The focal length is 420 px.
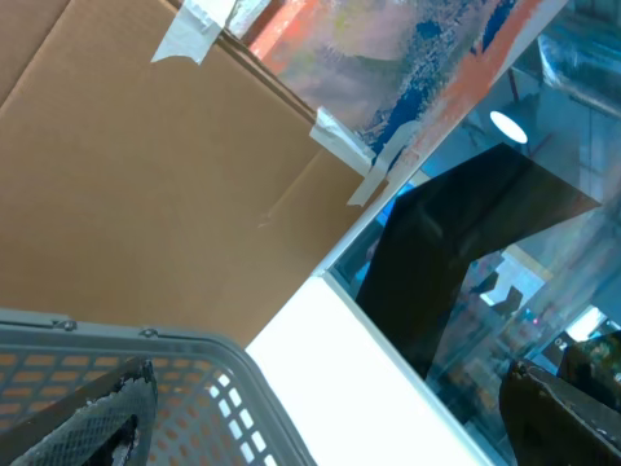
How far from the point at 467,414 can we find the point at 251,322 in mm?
441

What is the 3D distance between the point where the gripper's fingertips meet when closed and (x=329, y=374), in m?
0.76

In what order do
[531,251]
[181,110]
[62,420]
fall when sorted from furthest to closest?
[531,251] → [181,110] → [62,420]

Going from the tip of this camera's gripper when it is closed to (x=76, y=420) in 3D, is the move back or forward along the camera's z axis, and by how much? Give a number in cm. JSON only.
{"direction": "back", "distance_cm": 2.5}

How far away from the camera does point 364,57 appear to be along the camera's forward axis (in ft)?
2.00

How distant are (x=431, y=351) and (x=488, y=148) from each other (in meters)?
0.41

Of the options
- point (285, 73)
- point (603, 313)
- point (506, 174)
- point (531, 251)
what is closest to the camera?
point (285, 73)

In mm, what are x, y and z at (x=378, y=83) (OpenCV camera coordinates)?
(107, -235, 655)

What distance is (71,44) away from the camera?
15.63 inches

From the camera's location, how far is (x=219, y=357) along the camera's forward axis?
59.8cm

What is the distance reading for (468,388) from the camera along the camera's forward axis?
702 mm

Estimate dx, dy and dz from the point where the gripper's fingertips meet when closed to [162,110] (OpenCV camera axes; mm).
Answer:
(-171, -173, 388)

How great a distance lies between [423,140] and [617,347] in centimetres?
47.6

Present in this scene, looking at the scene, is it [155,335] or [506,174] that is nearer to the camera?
[155,335]

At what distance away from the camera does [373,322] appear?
0.83 m

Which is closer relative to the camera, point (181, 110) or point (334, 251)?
point (181, 110)

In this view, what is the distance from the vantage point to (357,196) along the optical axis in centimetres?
80.4

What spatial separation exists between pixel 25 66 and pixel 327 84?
14.20 inches

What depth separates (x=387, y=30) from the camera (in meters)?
0.60

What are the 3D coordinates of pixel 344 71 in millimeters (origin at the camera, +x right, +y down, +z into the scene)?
(50, -233, 605)

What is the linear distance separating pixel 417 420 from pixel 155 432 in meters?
0.42

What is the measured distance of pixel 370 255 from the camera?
0.88 metres

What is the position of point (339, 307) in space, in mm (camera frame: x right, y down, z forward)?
(59, 150, 847)

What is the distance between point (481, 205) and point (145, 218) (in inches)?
23.17

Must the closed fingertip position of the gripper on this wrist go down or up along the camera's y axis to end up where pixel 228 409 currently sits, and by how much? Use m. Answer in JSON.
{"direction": "down", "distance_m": 0.212}

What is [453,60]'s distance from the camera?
0.72 m
